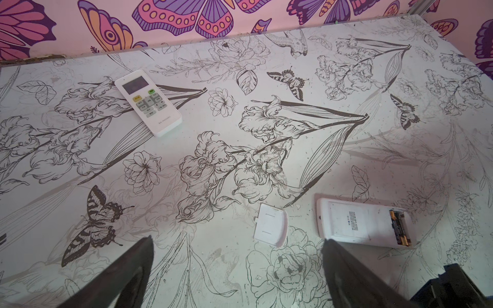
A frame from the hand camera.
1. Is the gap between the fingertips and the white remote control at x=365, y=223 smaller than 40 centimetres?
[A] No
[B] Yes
B
